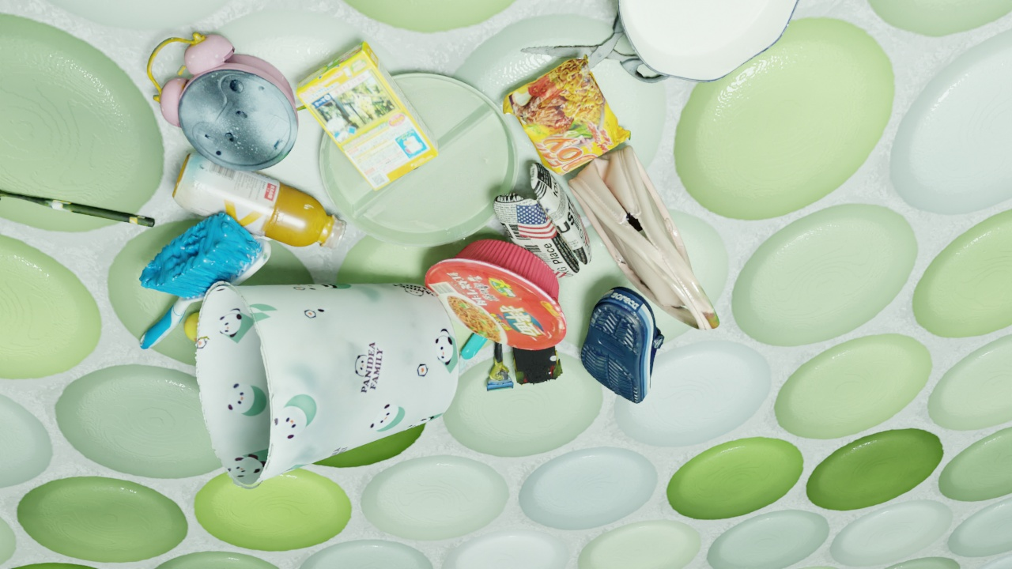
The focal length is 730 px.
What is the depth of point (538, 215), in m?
0.858
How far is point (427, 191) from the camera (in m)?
0.834
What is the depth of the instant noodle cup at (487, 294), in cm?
92.7
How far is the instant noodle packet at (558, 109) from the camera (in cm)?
81.8
